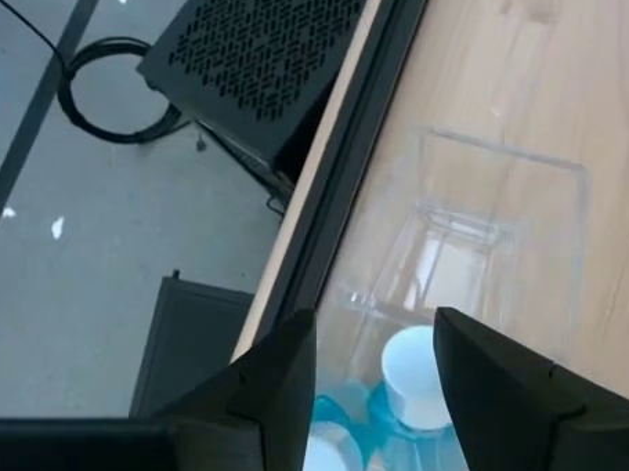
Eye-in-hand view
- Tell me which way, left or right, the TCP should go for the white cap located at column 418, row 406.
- Right
